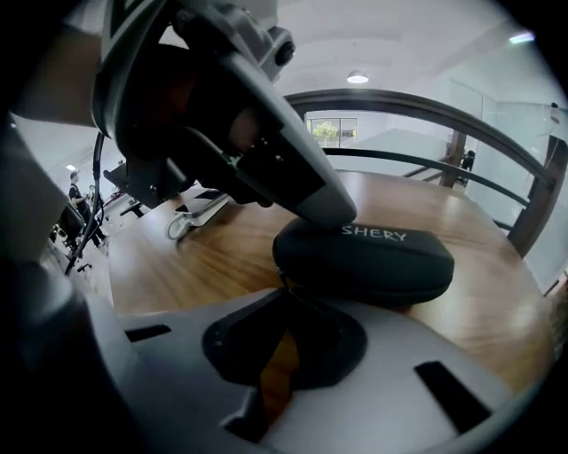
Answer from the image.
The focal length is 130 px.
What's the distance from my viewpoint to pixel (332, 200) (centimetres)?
around 8.0 cm
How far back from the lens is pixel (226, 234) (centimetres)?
around 19.8 cm
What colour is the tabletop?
Brown
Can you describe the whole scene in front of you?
A dark case with light lettering lies on a wooden table, with a grey mechanical part reaching down to it from above. A silvery object sits further back on the table to the left. Behind it is a bright room with dark railings, a window and a person standing at the left.
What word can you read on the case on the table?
SHERY
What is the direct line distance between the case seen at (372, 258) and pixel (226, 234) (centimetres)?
around 19.2 cm
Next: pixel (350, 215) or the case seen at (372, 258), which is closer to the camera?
the case seen at (372, 258)
